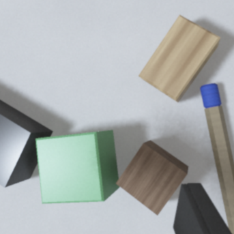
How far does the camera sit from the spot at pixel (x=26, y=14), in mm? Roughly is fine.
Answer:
~199 mm.
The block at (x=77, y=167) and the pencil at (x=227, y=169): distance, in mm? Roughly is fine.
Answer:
~76 mm.
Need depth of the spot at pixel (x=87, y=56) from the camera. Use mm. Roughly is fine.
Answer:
~187 mm.
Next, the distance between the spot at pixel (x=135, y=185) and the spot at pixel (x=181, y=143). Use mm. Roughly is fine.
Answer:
~39 mm.
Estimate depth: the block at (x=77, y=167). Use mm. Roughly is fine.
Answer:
~152 mm.
